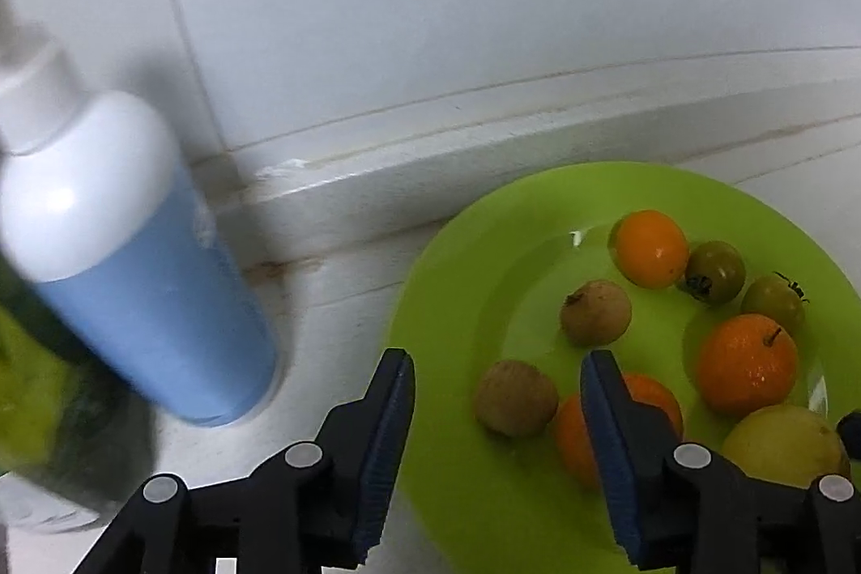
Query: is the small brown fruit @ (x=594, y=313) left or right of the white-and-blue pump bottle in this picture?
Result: Right
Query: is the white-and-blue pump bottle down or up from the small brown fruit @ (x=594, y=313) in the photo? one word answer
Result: Up
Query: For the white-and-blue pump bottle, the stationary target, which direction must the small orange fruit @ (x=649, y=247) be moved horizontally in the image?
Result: Left
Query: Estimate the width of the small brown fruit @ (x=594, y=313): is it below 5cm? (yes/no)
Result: Yes
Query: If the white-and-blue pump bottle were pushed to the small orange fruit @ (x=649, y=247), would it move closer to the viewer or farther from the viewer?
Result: Farther
